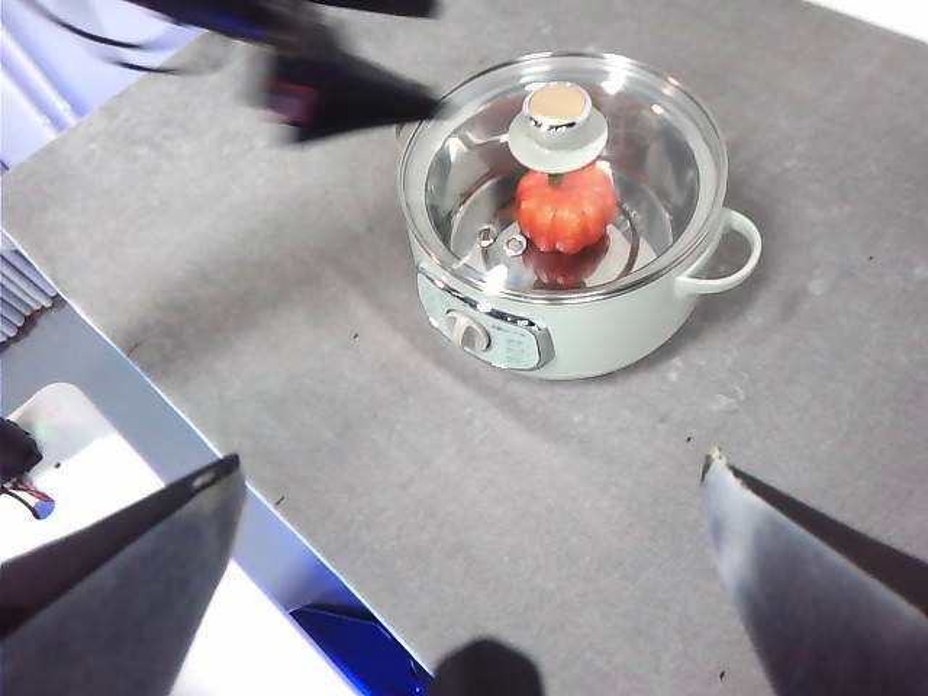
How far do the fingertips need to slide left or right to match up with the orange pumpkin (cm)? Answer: About 7.3 cm to the right.
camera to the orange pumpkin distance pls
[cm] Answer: About 50.3 cm.
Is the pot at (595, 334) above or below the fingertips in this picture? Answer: The pot at (595, 334) appears above the fingertips in the picture.
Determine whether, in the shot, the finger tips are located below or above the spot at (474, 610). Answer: The finger tips appear above the spot at (474, 610) in the shot.
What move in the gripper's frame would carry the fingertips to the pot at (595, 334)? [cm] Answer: The gripper should go 8.6 cm to the right, 8.7 cm down and 31.9 cm forward.
